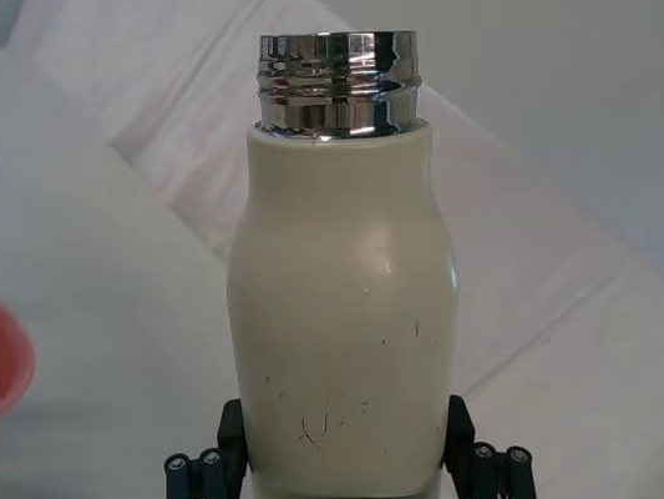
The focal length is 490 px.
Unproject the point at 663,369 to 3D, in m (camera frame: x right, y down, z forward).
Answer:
(0.325, 0.118, 0.479)

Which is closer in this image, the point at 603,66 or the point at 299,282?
the point at 299,282

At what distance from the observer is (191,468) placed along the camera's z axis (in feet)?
0.473

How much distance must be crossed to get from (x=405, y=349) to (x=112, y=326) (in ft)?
1.004

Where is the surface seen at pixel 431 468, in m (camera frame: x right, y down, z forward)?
(0.030, 0.066, 0.146)

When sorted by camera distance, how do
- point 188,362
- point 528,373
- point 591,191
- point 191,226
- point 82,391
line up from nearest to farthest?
point 82,391
point 188,362
point 528,373
point 591,191
point 191,226

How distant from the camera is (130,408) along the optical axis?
1.014 feet

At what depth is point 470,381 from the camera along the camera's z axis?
53.7cm

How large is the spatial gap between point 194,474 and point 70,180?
45.2cm

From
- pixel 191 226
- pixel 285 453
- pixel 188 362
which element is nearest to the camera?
pixel 285 453

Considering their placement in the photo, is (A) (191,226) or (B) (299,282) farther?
(A) (191,226)

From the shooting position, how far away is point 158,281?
0.459 metres

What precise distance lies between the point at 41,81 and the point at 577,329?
758 mm

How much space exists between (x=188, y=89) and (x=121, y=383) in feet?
1.537

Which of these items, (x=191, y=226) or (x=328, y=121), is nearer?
(x=328, y=121)

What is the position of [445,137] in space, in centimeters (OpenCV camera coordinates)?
(12.8, -12.6, 55.5)

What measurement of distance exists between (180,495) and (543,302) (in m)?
0.463

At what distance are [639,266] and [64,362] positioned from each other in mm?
514

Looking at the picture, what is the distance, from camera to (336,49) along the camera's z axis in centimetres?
10.4

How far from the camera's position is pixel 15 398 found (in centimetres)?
16.4

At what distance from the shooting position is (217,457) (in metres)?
0.146

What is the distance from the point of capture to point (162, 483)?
280mm

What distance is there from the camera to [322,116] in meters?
0.107
